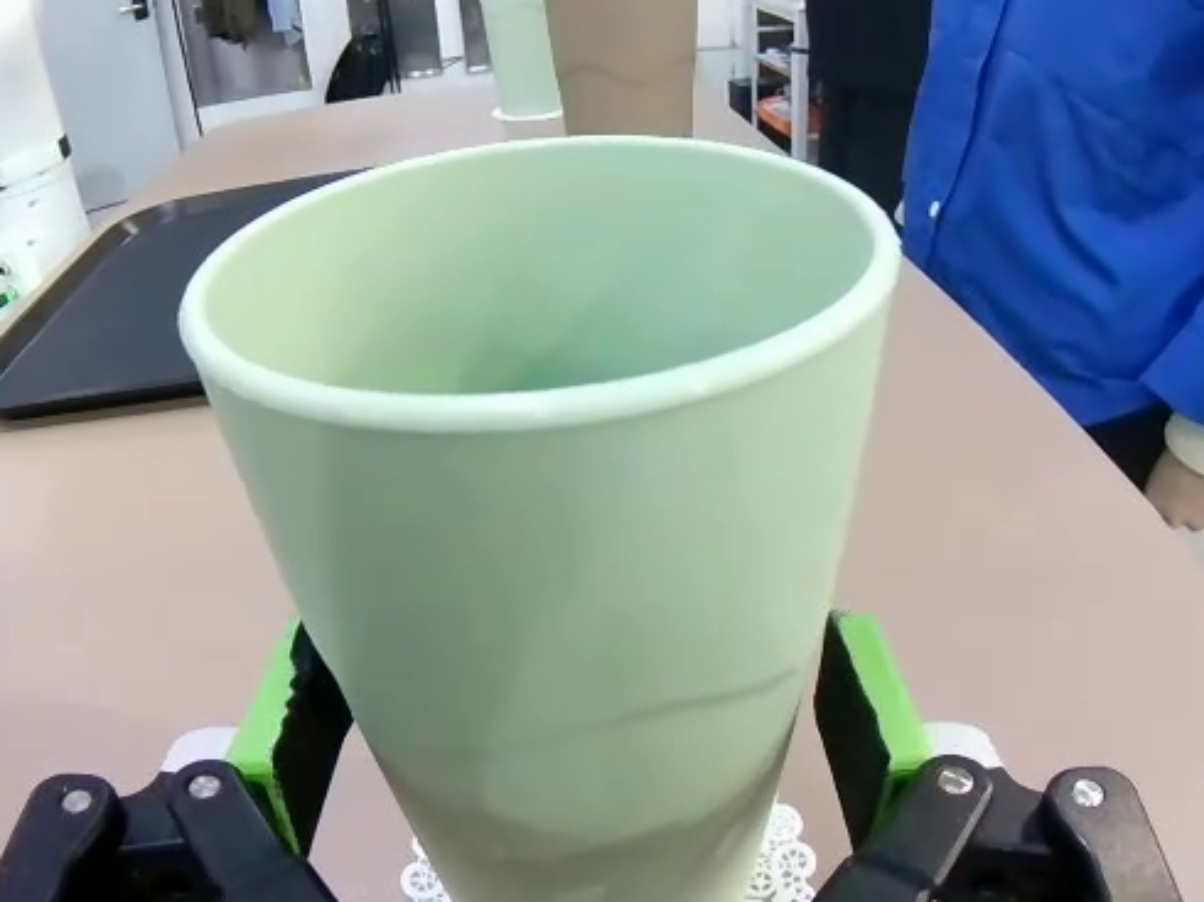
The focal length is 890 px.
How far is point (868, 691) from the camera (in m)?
0.107
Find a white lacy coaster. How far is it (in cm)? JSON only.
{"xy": [782, 893], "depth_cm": 18.3}
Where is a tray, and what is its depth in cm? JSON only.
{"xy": [94, 342], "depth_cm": 47.9}
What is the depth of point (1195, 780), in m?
0.184
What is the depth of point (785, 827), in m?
0.198
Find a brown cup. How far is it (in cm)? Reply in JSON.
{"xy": [622, 33], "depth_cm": 43.6}
